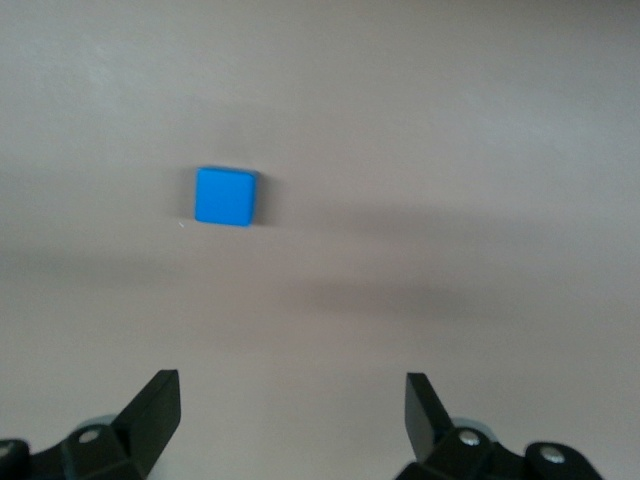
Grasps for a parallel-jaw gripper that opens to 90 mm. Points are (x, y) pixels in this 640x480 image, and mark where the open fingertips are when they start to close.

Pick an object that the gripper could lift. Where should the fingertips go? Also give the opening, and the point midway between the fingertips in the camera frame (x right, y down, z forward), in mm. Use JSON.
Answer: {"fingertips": [[191, 190], [266, 198]], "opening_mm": 73, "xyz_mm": [-91, -46, 378]}

